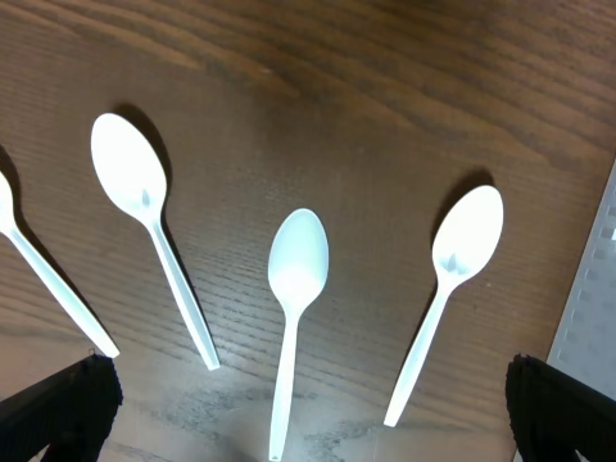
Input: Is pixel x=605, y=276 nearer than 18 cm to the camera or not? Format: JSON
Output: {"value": false}
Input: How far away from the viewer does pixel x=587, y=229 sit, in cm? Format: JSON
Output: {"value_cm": 26.7}
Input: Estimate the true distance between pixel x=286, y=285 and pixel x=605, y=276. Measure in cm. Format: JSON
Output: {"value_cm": 18.9}
